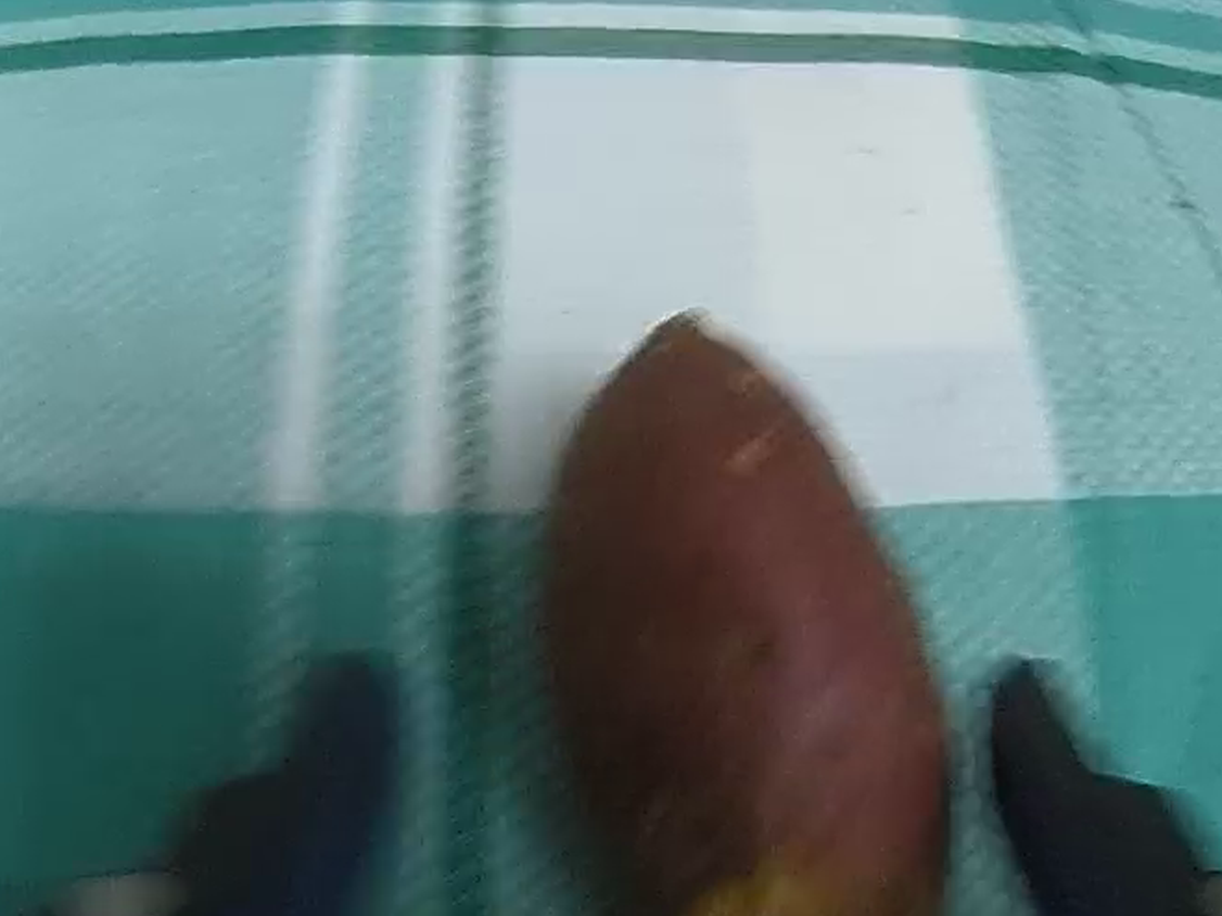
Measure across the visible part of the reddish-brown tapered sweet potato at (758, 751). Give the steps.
Actual span ≈ 3.8 cm
Endpoints: (570, 795), (946, 708)
Span in pixels = √((946 - 570)² + (795 - 708)²) = 386 px
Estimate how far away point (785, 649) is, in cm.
10.0
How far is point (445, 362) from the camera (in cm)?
15.0
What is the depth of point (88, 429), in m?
0.139
